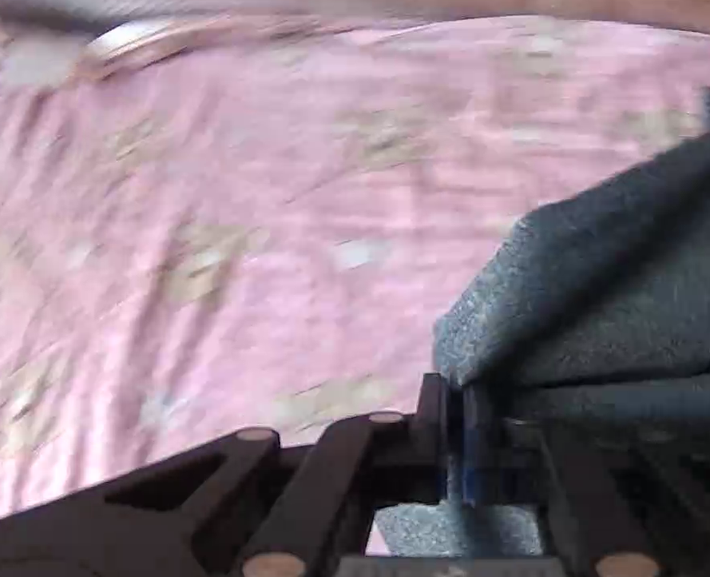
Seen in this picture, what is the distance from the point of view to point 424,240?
288 mm

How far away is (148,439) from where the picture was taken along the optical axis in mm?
255

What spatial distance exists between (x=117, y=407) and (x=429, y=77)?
253mm

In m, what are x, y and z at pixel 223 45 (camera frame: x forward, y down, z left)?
(0.389, -0.166, 0.097)

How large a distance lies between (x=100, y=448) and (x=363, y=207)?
177 millimetres

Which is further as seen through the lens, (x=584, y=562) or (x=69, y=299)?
(x=69, y=299)

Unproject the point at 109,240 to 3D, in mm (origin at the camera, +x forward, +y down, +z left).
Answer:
(326, -25, 143)

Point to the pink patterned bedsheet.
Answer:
[168,192]

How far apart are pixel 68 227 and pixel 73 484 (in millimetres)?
161

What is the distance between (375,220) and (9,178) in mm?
274

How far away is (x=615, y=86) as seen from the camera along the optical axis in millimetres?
324

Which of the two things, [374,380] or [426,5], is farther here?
[426,5]

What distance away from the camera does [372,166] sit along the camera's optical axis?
319mm

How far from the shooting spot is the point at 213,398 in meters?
0.26

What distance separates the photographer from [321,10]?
0.38 metres

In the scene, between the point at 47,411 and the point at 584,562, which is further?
the point at 47,411

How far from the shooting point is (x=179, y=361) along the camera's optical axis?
0.27m

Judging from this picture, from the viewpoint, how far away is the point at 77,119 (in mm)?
385
